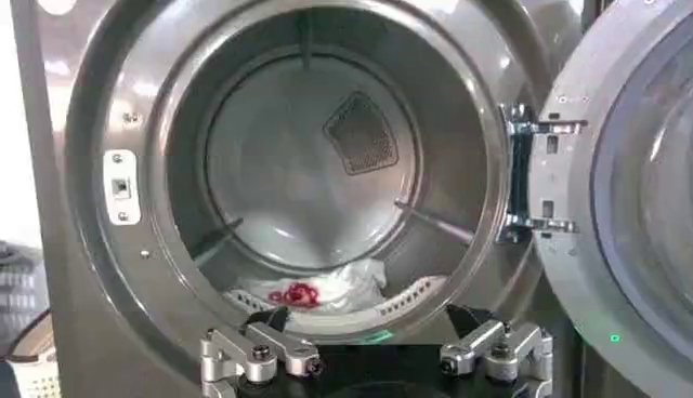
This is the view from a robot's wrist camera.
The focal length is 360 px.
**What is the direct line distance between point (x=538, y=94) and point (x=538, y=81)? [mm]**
7 mm

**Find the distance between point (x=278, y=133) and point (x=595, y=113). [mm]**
196 mm

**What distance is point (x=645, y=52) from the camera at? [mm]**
170 mm

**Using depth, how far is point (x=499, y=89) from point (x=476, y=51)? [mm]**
26 mm

